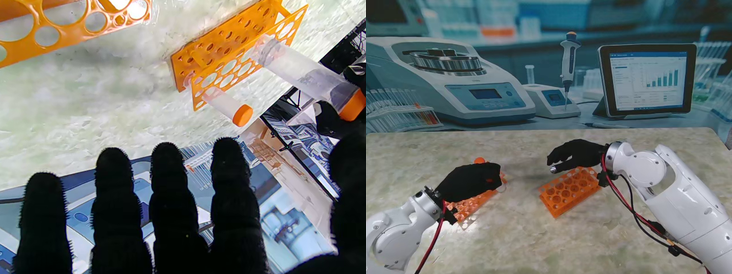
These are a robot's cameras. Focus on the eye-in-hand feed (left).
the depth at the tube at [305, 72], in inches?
9.5
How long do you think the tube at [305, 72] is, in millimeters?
118
